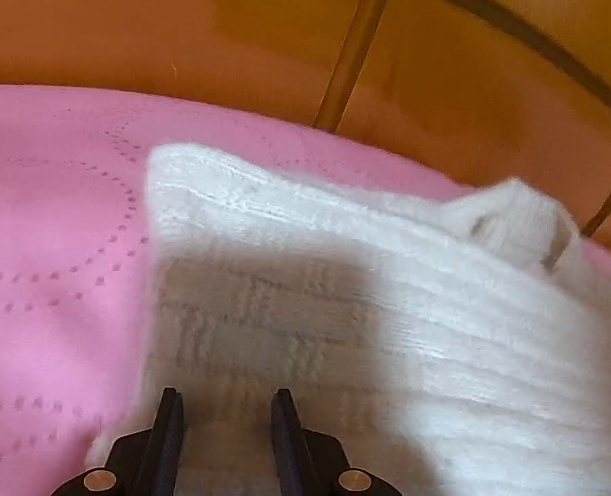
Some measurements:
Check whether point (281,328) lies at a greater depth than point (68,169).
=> no
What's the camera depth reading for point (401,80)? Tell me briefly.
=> Maybe 337 mm.
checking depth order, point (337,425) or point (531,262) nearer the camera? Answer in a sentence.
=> The nearer one is point (337,425).
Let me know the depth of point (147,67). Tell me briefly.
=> 303 mm, roughly.
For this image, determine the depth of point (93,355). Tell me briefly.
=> 128 mm from the camera.
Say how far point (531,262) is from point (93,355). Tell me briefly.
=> ~283 mm
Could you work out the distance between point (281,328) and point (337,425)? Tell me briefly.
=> 39 mm
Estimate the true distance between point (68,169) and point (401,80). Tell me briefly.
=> Around 274 mm.
